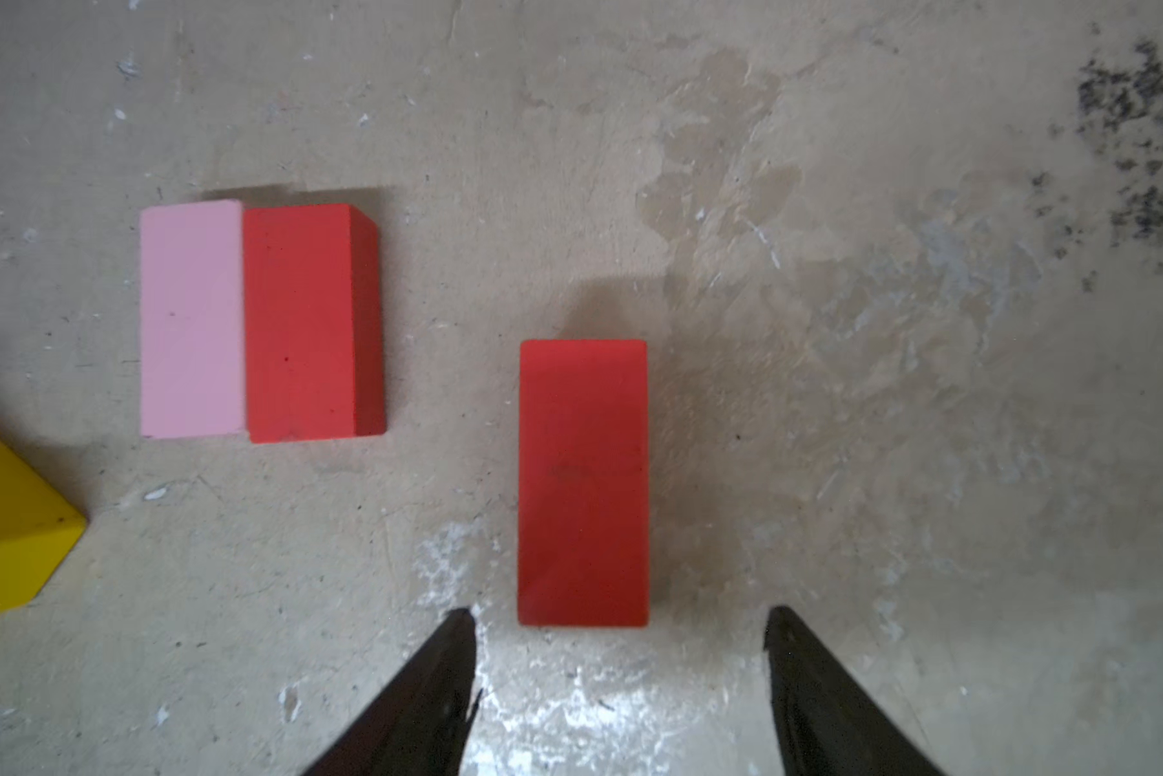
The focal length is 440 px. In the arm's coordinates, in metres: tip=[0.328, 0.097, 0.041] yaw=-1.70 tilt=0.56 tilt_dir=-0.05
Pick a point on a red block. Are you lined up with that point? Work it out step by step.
Red block: pixel (583, 548)
Where the gripper would land: (614, 628)
Error right in the picture ~ -0.007 m
Error up in the picture ~ 0.016 m
Picture right, in the arm's axes = (cos(yaw), sin(yaw)) = (cos(-1.70), sin(-1.70)) = (-0.129, -0.992)
Picture up, in the arm's axes = (-sin(yaw), cos(yaw)) = (0.992, -0.129)
Move = error right * picture right + error up * picture up = -0.007 * (-0.129, -0.992) + 0.016 * (0.992, -0.129) = (0.017, 0.005) m
New position = tip + move = (0.328, 0.097) + (0.017, 0.005) = (0.345, 0.102) m
Distance to move = sqrt(0.017**2 + 0.005**2) = 0.018 m
Lined up (within 0.02 m)? 0.018 < 0.02, so yes
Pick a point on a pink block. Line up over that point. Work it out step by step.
Pink block: pixel (190, 235)
Where the gripper would land: (614, 628)
Error right in the picture ~ -0.116 m
Error up in the picture ~ 0.090 m
Picture right, in the arm's axes = (cos(yaw), sin(yaw)) = (cos(-1.70), sin(-1.70)) = (-0.129, -0.992)
Picture up, in the arm's axes = (-sin(yaw), cos(yaw)) = (0.992, -0.129)
Move = error right * picture right + error up * picture up = -0.116 * (-0.129, -0.992) + 0.090 * (0.992, -0.129) = (0.104, 0.103) m
New position = tip + move = (0.328, 0.097) + (0.104, 0.103) = (0.432, 0.200) m
Distance to move = sqrt(0.104**2 + 0.103**2) = 0.146 m
Lined up to begin with (within 0.02 m)? 0.146 >= 0.02, so no
